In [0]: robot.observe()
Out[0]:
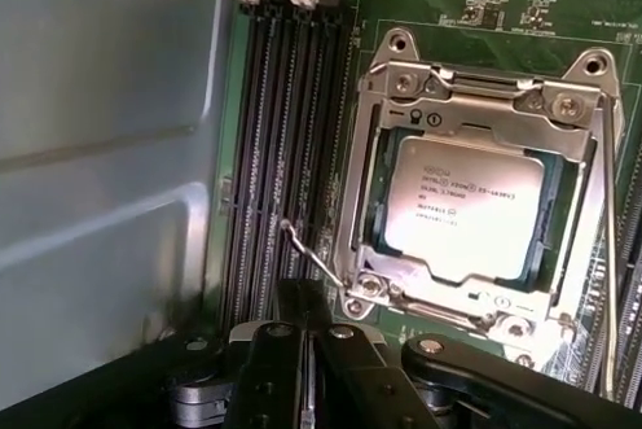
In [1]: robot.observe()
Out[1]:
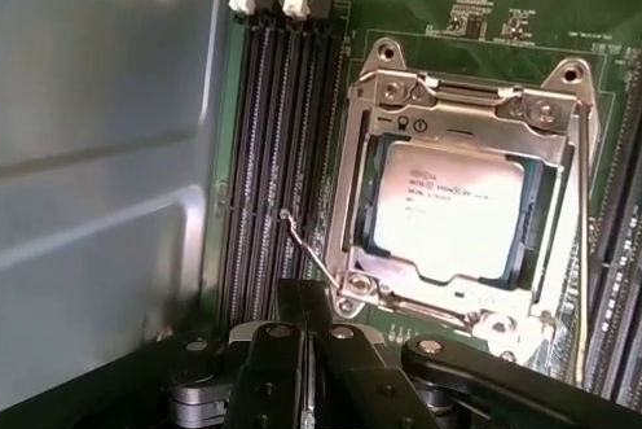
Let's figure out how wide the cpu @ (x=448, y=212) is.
4.3 cm

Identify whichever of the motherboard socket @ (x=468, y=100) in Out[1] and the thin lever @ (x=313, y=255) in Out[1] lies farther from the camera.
The thin lever

